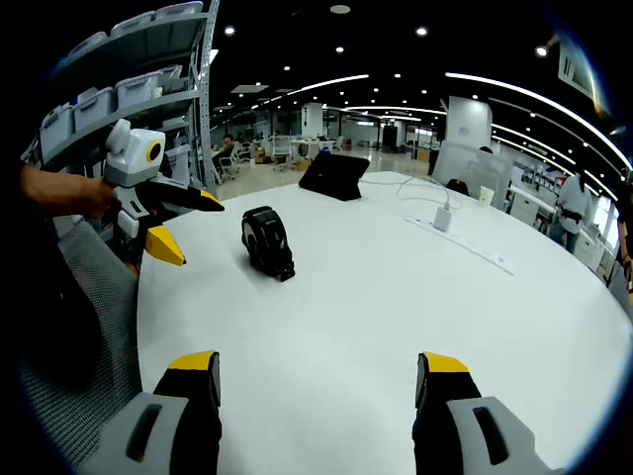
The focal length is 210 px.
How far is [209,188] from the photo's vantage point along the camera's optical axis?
94.0 cm

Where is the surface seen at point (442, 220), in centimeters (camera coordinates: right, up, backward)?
(29.1, 7.4, -43.0)

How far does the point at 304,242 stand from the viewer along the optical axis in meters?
0.378

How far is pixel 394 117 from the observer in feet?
14.695

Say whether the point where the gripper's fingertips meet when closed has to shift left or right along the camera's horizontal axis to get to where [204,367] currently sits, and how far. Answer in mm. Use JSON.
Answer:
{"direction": "left", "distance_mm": 51}

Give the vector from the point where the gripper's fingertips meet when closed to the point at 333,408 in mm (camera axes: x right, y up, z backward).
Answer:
(8, -73, -19)

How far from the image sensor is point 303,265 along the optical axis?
1.054 feet

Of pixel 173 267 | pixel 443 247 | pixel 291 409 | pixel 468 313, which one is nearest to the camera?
pixel 291 409

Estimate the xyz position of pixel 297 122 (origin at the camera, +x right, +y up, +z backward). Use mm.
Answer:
(-612, 3571, -4976)

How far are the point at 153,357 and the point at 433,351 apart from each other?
319 mm

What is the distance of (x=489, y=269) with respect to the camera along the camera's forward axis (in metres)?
0.311

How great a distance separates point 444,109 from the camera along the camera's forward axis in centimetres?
354.3

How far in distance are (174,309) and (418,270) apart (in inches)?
14.64

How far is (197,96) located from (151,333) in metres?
1.014

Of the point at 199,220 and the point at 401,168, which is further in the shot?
the point at 401,168

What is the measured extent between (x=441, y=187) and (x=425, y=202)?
35.8 centimetres

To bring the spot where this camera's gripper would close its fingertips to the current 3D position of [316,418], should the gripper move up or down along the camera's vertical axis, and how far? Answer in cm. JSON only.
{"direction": "down", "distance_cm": 7.8}

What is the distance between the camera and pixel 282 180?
342.1 centimetres

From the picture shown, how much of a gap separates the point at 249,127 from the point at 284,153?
169.0 cm

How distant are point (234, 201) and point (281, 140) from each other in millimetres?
4579

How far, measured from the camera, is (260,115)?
15.674ft

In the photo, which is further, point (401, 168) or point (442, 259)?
point (401, 168)

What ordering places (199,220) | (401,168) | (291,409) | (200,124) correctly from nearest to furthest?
(291,409) → (199,220) → (200,124) → (401,168)

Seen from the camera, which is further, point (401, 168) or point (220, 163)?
point (401, 168)

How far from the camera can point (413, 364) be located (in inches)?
6.97

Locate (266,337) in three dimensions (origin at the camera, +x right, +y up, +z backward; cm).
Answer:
(-5.7, -9.3, -20.8)

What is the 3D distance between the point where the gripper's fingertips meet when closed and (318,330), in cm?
9.8
